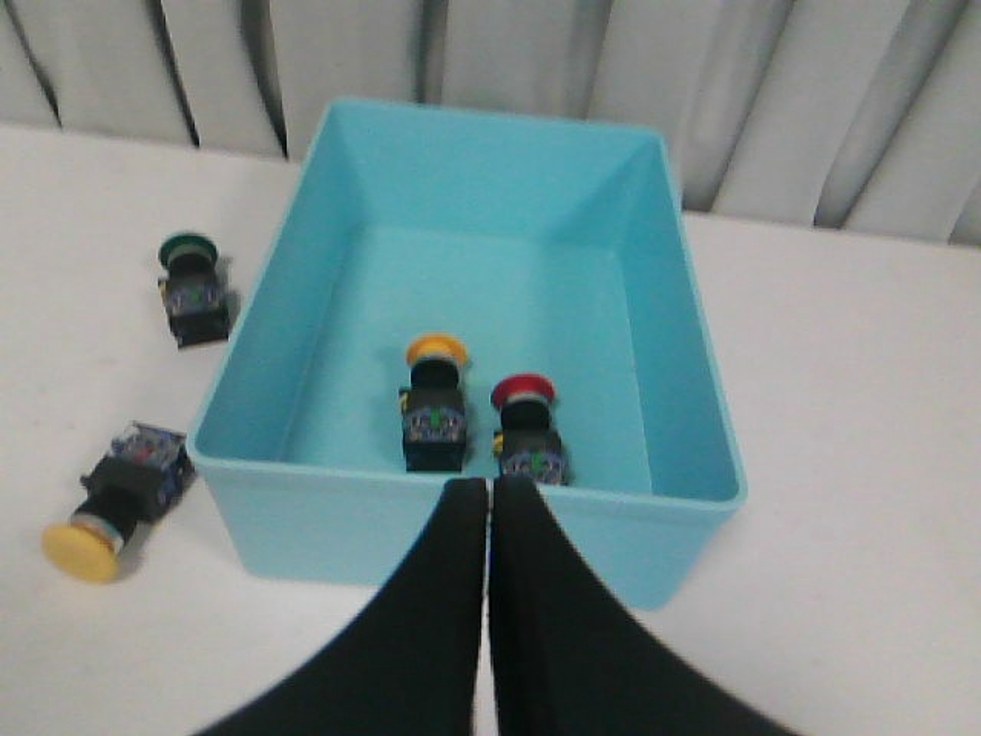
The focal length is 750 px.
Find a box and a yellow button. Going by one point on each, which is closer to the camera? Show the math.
Box: at (523, 236), depth ≈ 59.8 cm
Yellow button: at (72, 548), depth ≈ 36.4 cm
Comparison: 36.4 < 59.8
Closer to the camera: yellow button
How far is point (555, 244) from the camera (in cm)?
60.0
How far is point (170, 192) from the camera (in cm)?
61.4
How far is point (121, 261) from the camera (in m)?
0.555
